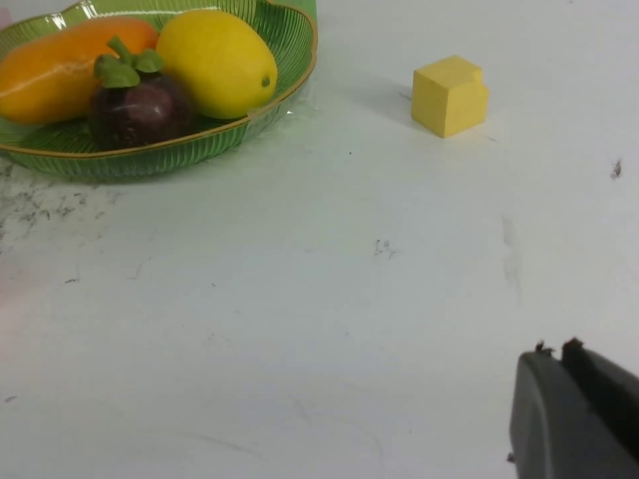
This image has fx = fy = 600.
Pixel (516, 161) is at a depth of 36.5cm.
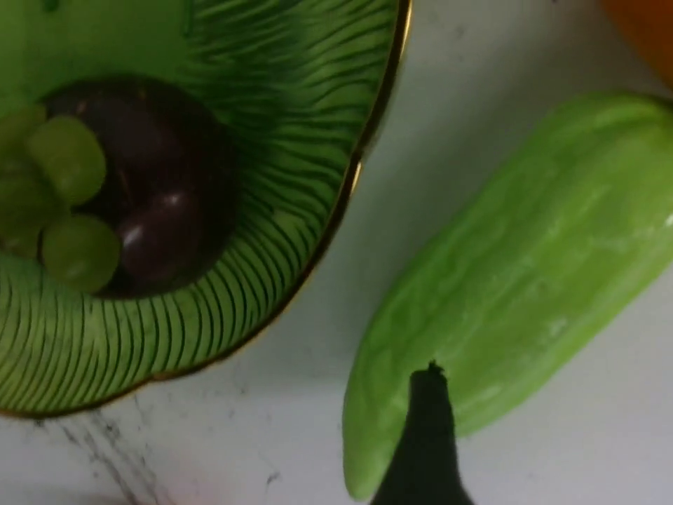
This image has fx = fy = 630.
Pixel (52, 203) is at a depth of 16.7cm.
